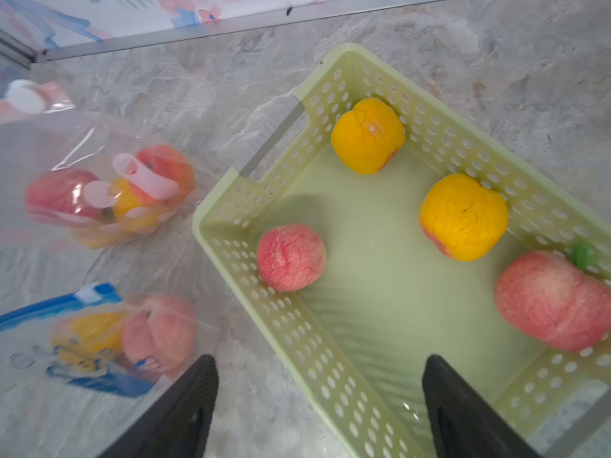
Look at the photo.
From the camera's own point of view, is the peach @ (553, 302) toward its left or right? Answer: right
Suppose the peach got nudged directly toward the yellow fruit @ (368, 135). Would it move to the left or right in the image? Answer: left
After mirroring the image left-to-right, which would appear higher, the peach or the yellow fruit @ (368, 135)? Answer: the yellow fruit
